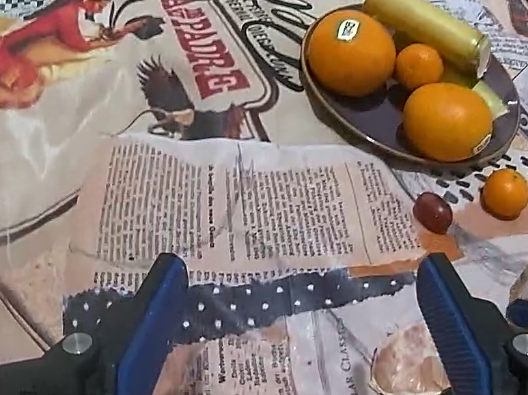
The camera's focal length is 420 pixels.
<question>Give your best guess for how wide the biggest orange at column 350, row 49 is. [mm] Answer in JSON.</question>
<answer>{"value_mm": 65}</answer>
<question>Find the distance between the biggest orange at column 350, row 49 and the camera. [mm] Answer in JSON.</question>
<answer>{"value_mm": 282}</answer>
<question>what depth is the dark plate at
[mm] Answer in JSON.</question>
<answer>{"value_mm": 308}</answer>
